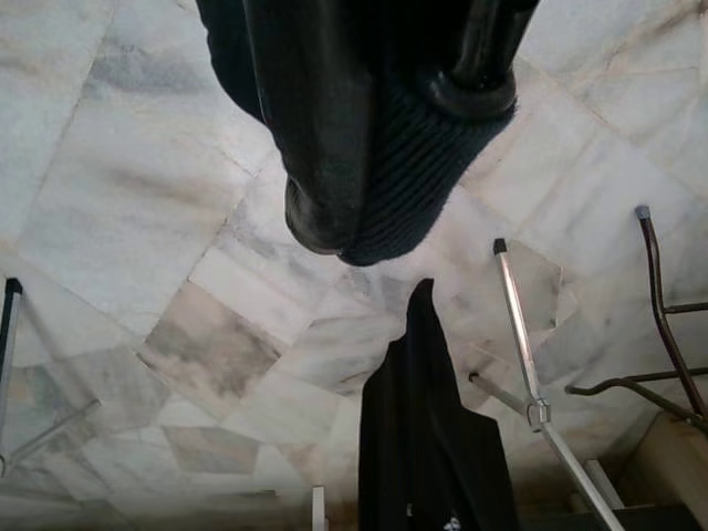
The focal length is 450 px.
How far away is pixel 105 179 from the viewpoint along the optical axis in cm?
91.4

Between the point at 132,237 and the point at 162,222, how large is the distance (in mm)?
77

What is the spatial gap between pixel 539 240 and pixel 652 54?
40.4 cm

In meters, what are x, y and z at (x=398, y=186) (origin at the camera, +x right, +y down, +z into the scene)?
(0.006, -0.011, 0.065)

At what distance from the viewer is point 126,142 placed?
87.7cm

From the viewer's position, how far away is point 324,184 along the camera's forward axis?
66mm

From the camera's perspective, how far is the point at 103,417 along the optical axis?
115.2 cm

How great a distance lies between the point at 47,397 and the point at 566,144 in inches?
54.15

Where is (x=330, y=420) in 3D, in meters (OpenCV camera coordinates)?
(-0.065, 0.426, 1.184)

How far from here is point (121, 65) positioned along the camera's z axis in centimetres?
79.8

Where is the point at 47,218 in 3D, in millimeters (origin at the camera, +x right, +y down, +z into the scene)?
(-655, -89, 946)

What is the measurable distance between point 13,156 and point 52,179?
0.075 m

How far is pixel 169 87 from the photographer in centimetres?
82.3

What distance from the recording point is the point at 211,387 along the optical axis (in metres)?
1.157

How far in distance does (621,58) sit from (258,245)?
2.655 ft

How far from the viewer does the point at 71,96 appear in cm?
82.3

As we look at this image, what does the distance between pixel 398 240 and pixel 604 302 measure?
117.1 cm

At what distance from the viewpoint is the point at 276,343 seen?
1.111 m
